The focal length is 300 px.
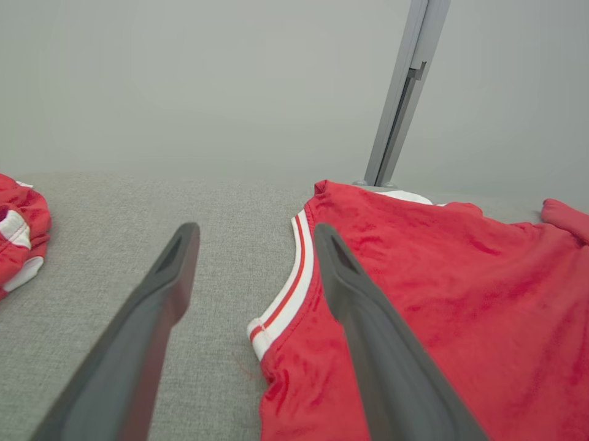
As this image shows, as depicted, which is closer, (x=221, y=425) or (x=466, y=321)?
(x=221, y=425)

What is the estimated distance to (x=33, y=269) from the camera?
201 millimetres

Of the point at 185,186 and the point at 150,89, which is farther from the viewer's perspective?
the point at 150,89

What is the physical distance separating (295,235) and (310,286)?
2.57 inches

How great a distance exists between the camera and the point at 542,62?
60.2 cm

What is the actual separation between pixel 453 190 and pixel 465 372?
2.165 ft

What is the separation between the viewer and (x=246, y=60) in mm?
563

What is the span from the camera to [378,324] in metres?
0.071

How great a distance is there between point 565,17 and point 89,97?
94.3 centimetres

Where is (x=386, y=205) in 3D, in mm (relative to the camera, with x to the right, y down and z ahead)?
(88, -14, 299)

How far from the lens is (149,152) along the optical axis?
2.135ft

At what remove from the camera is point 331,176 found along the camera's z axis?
71.5 centimetres

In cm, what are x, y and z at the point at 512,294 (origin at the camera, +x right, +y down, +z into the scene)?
(16.1, 5.5, 23.4)

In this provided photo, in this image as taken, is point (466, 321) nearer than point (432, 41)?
Yes

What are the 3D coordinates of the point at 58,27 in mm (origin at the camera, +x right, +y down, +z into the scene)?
(-446, -369, 499)

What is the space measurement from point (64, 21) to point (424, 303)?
2.403 feet

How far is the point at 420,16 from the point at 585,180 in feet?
1.924

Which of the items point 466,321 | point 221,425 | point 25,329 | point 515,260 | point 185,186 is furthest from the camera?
point 185,186

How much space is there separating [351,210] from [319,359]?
0.477 ft

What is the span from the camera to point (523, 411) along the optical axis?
166 mm

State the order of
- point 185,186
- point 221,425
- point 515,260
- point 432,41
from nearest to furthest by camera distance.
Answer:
point 221,425
point 515,260
point 185,186
point 432,41

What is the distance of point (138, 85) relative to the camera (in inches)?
22.43

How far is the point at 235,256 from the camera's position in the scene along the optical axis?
0.249 meters
